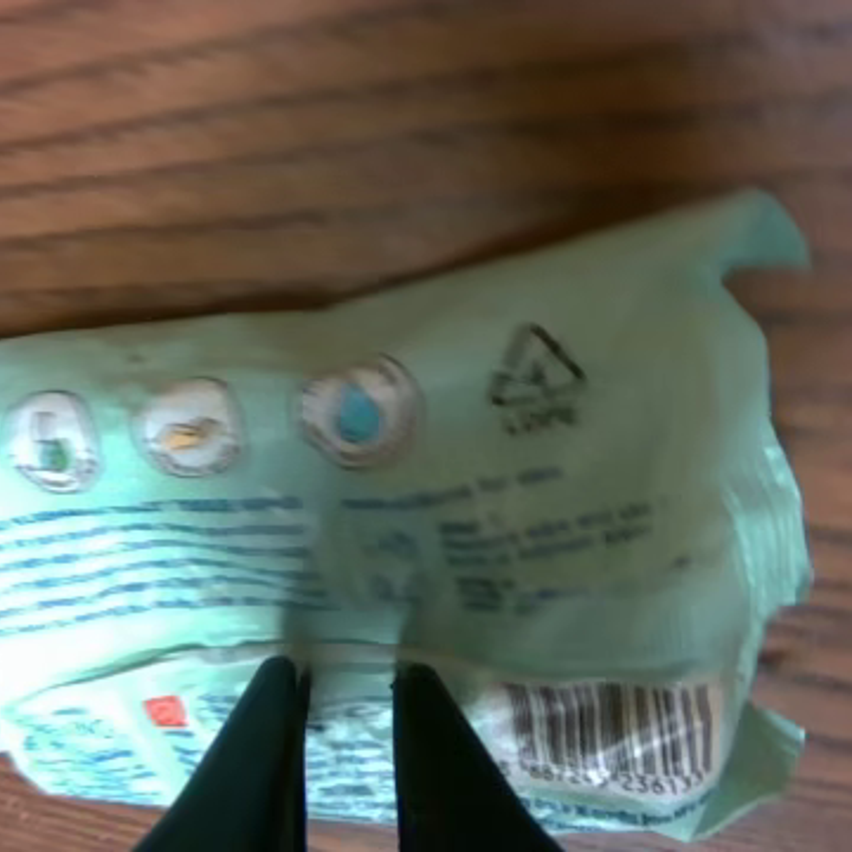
If this photo were rotated 180 degrees, would the mint-green packet located at (330, 474) end up to the left or right of the barcode?
right
Sliding the barcode straight sideways out of the frame, which way is the longer trip, right or left?
left
If a level laser beam moves downward across the image from its top, which of the mint-green packet located at (330, 474) or the barcode does it cross first?
the mint-green packet
